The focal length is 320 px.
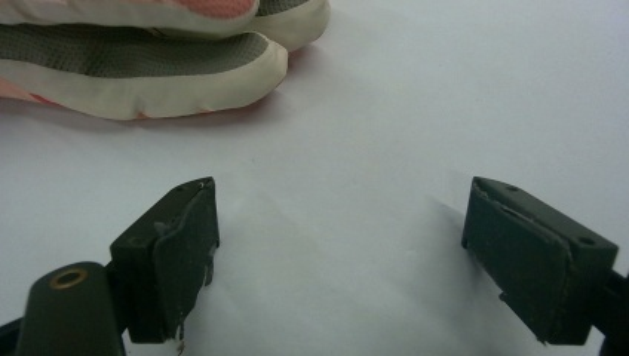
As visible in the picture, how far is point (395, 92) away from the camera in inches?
6.07

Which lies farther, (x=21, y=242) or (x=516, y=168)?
(x=516, y=168)

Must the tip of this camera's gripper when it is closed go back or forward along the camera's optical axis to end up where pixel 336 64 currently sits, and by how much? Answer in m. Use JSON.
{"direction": "forward", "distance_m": 0.048}

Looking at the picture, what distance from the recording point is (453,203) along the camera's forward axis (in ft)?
0.416

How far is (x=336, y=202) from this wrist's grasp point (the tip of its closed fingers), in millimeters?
13

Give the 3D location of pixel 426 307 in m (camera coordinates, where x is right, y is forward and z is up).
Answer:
(0.038, 0.108, -0.044)

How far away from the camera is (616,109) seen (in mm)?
155

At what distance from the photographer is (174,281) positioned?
0.068m

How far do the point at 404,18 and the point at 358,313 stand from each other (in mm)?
153

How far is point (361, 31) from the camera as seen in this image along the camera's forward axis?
169 millimetres

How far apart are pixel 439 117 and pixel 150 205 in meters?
0.126

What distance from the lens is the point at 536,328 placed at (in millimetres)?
69

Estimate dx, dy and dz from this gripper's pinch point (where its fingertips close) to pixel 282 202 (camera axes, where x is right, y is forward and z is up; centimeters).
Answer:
(-2.1, 1.2, -0.3)

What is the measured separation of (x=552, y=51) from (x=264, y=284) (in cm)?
18.9

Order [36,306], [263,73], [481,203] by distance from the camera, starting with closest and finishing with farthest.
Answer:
[36,306], [481,203], [263,73]

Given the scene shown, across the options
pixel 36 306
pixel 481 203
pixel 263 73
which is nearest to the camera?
pixel 36 306

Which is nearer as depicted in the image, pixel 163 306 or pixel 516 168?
pixel 163 306

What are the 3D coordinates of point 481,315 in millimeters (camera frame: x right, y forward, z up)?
(54, 104, -45)

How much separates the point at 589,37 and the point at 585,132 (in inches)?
2.69

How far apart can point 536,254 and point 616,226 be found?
0.303ft

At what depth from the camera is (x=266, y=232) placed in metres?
0.119

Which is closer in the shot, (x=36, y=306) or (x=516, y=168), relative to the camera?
(x=36, y=306)

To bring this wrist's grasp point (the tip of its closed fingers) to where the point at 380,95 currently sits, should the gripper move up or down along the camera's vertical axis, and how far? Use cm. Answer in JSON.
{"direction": "up", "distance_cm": 4.5}

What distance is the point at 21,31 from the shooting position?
4.42 inches

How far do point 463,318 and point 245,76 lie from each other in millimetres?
114

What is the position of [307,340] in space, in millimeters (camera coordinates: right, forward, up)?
(-2, 103, -52)

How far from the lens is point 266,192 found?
12.7cm
